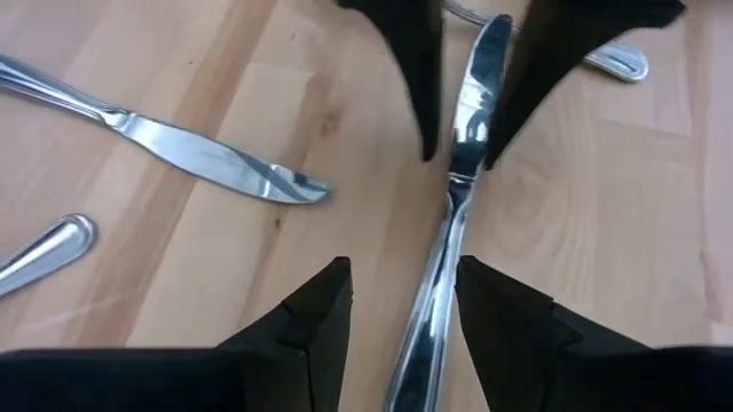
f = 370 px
To make the centring error on the thin metal handle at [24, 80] worse, should the camera be rotated right or left? Right.
Relative to the thin metal handle, is the camera's pointing error a leftward one? No.
